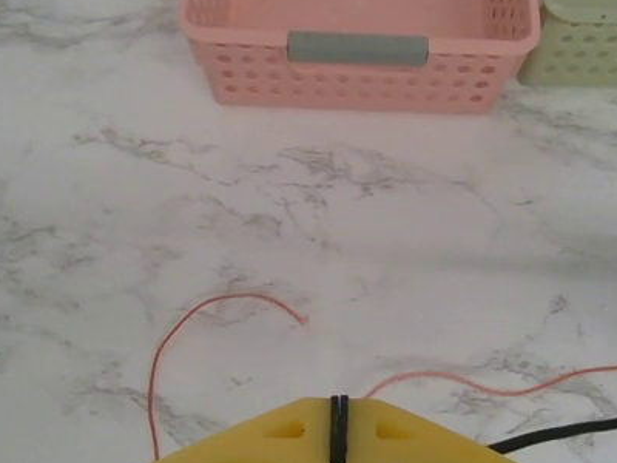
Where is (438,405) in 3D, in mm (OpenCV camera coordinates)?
(74, 99, 337)

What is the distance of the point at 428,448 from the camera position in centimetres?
7.4

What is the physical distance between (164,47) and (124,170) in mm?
105

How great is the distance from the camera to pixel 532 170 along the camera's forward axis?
0.399 metres

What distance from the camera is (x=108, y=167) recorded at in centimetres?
40.6

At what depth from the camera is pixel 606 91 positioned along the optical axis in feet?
1.392

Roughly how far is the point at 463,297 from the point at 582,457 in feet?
0.362

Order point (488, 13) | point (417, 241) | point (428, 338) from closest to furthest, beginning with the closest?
1. point (428, 338)
2. point (417, 241)
3. point (488, 13)

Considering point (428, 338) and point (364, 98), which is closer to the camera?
point (428, 338)

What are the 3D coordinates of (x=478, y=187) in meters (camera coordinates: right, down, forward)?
(0.113, -0.029, 0.394)

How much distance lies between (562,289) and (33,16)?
1.397ft

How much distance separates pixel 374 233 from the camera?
382 millimetres

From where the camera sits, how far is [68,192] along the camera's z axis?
15.71 inches

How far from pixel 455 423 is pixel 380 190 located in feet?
0.501

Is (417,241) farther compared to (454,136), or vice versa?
(454,136)

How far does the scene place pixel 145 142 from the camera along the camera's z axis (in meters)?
0.414

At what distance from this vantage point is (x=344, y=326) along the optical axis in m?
0.357
